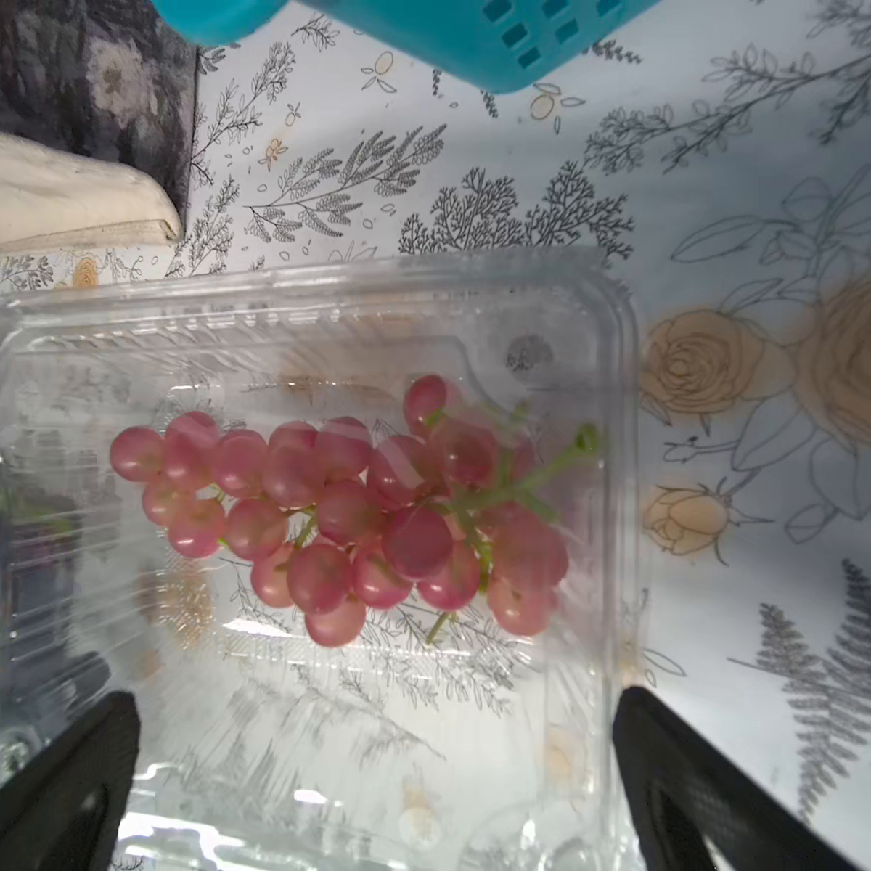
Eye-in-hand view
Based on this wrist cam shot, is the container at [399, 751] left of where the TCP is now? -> no
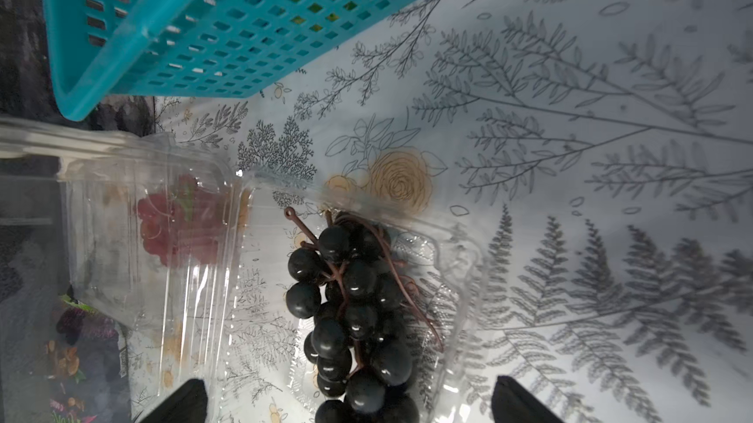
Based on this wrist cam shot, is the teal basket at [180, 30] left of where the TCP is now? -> yes
